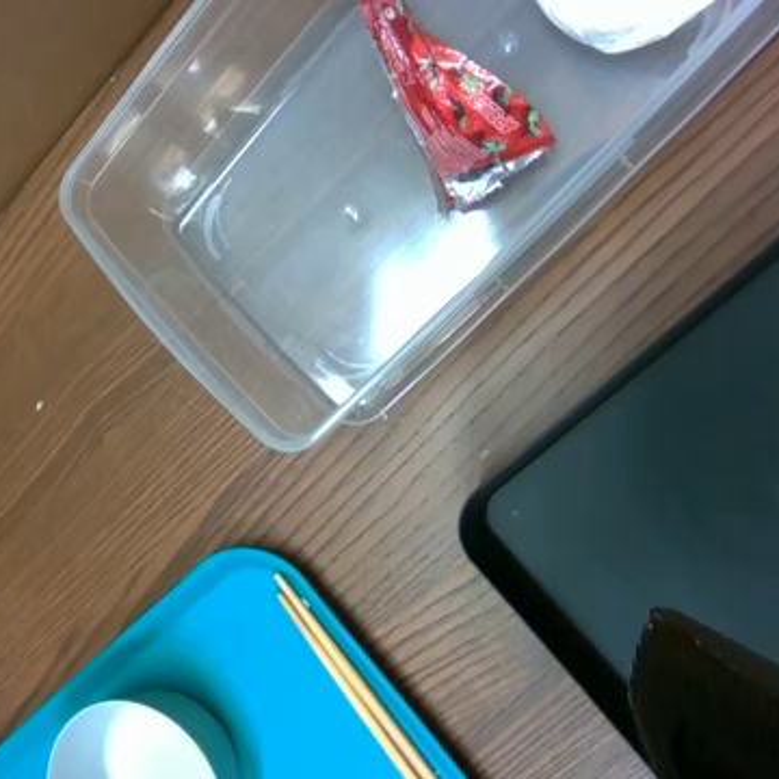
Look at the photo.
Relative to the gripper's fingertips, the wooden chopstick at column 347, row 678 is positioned 2.9 cm right, 25.6 cm down and 23.2 cm forward.
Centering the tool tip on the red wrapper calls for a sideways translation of 9.6 cm right.
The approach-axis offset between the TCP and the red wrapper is 31.8 cm.
